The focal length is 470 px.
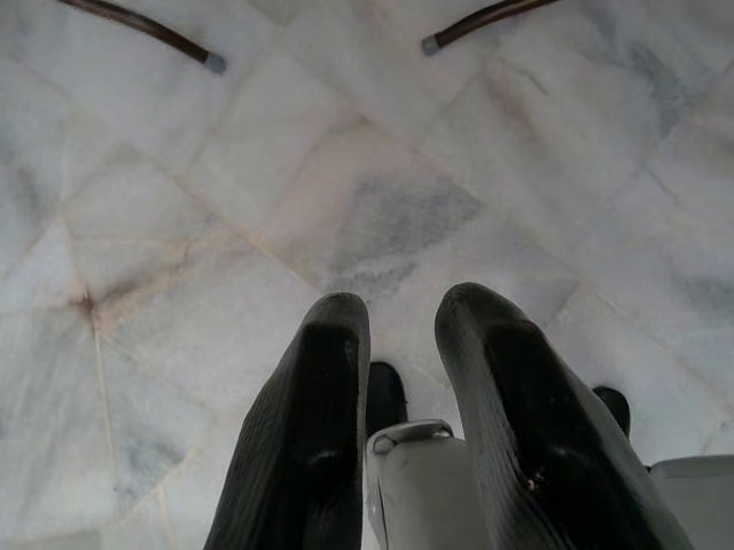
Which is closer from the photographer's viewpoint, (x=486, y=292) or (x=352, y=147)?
(x=486, y=292)

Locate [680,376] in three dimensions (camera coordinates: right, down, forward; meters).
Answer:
(0.432, 0.139, 0.649)

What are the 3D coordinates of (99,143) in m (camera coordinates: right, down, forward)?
(-0.398, -0.196, 0.681)

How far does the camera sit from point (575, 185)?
0.67m

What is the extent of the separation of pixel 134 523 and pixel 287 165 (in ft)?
1.75

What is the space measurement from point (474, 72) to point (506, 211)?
0.21 metres

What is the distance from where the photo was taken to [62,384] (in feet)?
2.13

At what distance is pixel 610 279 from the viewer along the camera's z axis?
2.167 feet

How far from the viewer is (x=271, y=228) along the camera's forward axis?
0.67m

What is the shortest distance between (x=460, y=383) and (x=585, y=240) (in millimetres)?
652

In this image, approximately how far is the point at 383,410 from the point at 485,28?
22.69 inches

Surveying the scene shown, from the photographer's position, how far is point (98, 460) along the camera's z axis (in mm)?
639

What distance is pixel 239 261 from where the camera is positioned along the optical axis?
0.66 meters

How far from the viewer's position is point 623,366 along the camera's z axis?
0.65m

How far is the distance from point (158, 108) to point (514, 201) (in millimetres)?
537

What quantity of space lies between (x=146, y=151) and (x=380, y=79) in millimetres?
358

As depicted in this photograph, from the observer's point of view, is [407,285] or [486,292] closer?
[486,292]

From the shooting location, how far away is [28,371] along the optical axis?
0.65 meters

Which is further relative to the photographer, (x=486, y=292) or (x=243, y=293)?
(x=243, y=293)

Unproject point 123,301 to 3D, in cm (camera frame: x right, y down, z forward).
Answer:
(-35.1, 3.5, 66.1)

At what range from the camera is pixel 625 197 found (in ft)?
2.20
